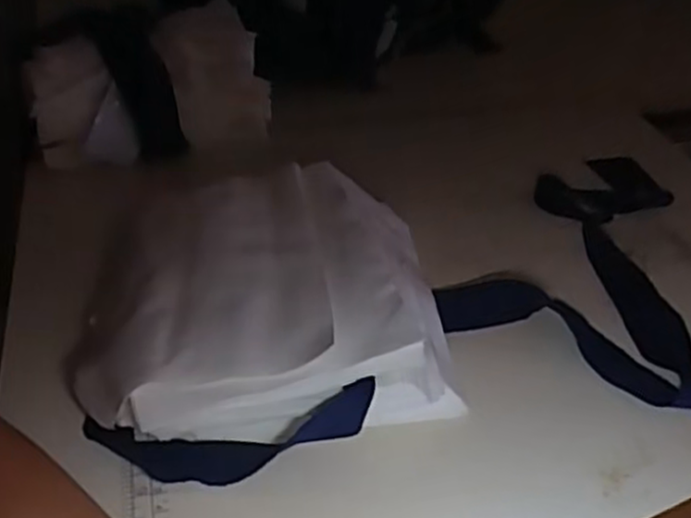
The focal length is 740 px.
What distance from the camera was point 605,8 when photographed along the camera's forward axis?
109.2cm

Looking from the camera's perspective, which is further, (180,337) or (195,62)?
(195,62)

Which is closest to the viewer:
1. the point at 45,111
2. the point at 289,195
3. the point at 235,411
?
the point at 235,411

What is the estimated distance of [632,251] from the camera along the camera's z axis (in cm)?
53.1

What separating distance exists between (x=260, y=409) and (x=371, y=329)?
6.9 centimetres

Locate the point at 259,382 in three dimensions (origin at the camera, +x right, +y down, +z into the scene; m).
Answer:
(-0.042, 0.060, 0.357)

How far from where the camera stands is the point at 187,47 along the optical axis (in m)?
0.574

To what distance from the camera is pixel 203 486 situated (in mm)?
366

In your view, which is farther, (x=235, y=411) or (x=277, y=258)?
(x=277, y=258)

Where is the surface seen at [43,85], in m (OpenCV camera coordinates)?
(-0.219, -0.126, 0.534)

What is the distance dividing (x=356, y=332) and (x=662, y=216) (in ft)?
0.979

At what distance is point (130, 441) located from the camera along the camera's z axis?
0.381 metres

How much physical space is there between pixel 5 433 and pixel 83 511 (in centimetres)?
5.1

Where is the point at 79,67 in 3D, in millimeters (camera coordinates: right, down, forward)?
(-196, -141, 543)

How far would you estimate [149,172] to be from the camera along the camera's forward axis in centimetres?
54.3

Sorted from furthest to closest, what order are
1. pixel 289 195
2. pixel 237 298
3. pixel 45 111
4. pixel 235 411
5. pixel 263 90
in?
pixel 263 90 → pixel 45 111 → pixel 289 195 → pixel 237 298 → pixel 235 411

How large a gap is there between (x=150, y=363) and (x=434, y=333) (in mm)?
167

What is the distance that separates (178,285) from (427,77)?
47.6cm

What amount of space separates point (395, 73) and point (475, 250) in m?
0.335

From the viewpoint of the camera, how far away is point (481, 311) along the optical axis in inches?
18.40

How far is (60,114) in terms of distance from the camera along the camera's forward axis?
539mm

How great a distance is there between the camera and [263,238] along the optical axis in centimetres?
43.7

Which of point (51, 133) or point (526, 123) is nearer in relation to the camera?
point (51, 133)
